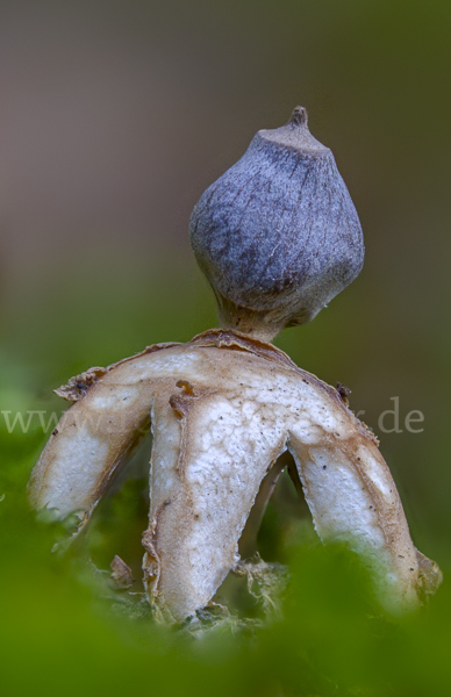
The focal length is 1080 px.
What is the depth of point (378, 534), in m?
0.060
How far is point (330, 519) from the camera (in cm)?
6.0
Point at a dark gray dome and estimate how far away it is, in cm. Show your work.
Pixel: (277, 230)
Edges: (258, 332), (300, 107)
Size in pixels = sqrt((300 - 258)^2 + (332 - 107)^2) = 229 px
Real size: about 1.3 cm
Distance from the camera = focal length * real size / size in pixels = 1080 * 1.3 / 229 = 6.1 cm
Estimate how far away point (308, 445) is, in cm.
6.0
